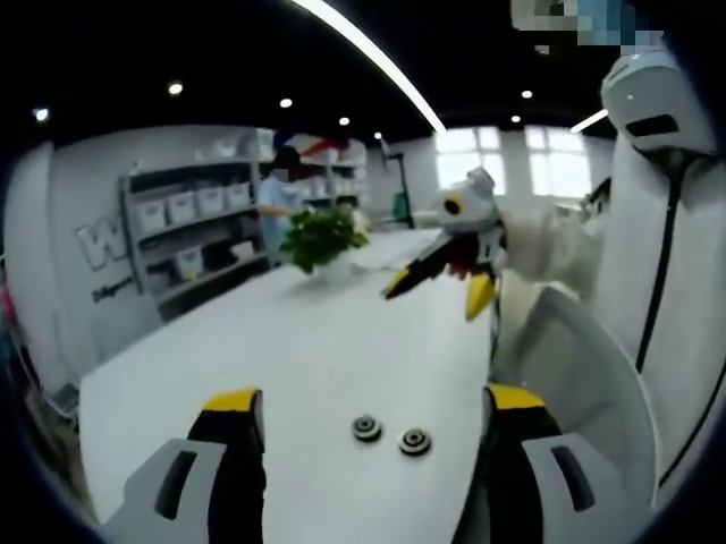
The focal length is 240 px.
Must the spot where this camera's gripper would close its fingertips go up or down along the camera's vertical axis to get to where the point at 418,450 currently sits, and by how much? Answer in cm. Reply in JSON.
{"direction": "down", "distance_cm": 16.5}

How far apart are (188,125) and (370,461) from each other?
3.34 meters

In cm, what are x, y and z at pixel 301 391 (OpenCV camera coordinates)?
(-12.9, 21.5, 41.3)

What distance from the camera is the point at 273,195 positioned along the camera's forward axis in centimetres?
170.3

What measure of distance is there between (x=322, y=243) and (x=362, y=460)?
752 mm

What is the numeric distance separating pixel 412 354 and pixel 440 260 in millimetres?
247

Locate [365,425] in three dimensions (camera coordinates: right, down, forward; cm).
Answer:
(-0.4, 21.4, 30.6)

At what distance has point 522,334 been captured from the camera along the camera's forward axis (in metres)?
0.33

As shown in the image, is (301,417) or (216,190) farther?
(216,190)

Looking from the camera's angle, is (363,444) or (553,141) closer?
(363,444)

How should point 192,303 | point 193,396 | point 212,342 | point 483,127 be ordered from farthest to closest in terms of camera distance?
point 483,127 → point 192,303 → point 212,342 → point 193,396

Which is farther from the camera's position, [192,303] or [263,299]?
[192,303]

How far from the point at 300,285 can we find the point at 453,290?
65.4 cm

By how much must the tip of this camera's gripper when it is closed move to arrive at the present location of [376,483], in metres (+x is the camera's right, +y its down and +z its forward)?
(0.006, 0.200, 0.109)

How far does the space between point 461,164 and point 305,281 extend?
4633mm

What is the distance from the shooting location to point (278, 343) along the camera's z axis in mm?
589

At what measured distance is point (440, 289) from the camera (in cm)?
77.1

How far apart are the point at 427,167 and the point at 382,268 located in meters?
4.48

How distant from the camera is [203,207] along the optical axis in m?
1.79

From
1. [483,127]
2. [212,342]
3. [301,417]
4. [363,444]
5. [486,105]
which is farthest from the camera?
[483,127]

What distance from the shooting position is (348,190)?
13.382 feet

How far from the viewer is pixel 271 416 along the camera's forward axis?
35.3cm

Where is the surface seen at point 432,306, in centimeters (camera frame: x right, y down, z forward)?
(18.2, 7.8, 66.8)

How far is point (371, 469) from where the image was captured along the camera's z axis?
9.69 inches

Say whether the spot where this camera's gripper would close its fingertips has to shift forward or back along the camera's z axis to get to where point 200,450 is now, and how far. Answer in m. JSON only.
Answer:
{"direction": "back", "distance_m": 0.068}

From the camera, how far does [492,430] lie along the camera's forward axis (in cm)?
7.3

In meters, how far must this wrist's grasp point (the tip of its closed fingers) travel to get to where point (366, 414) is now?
0.28
